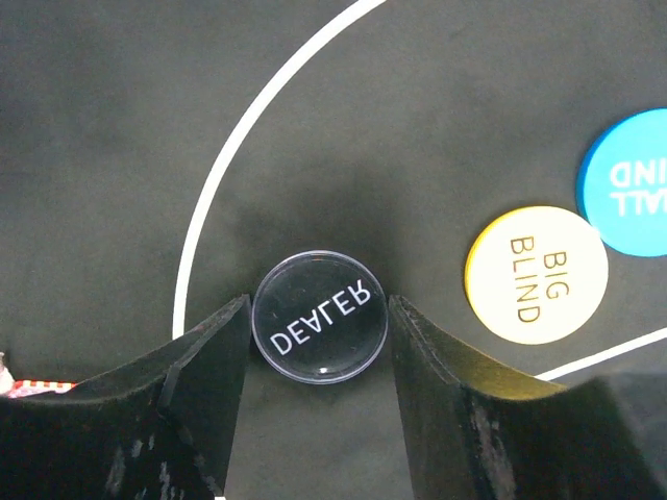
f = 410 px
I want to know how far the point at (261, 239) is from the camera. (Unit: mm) roughly 148 millimeters
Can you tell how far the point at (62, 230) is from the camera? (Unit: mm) roughly 148 millimeters
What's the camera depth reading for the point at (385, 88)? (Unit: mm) roughly 139 millimeters
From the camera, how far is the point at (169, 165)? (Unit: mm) roughly 143 millimeters
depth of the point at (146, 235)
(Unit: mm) roughly 148 millimeters
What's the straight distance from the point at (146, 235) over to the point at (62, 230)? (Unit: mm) roughly 31 millimeters
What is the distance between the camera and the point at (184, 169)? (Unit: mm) roughly 144 millimeters
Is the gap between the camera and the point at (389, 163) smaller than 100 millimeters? no
